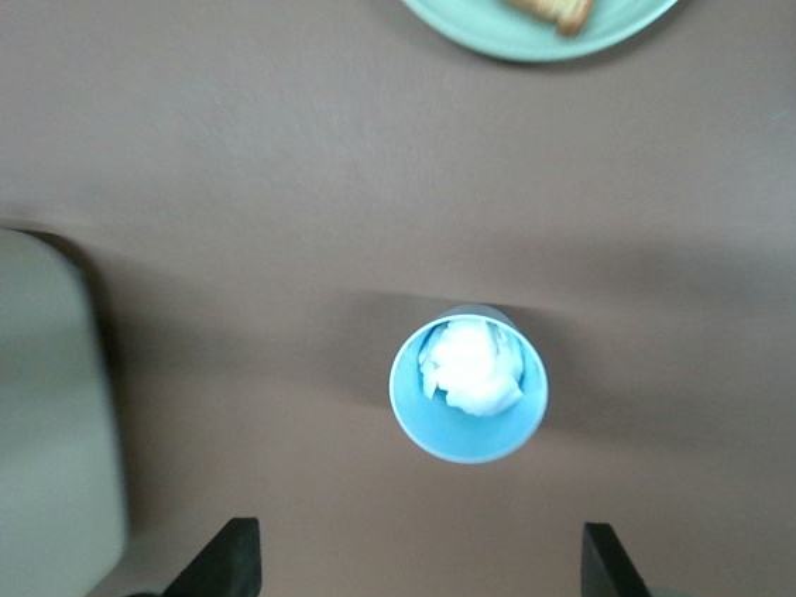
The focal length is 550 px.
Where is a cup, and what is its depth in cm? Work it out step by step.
Location: (456, 436)
Endpoints: (410, 438), (525, 340)
Size in pixels = √((525 − 410)² + (438 − 340)²) = 151 px
Actual size ≈ 8.4 cm
Depth = focal length × actual size ÷ size in pixels = 550 × 8.4 ÷ 151 = 30.6 cm
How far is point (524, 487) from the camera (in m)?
0.369
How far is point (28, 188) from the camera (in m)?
0.338
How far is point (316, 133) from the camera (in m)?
0.319
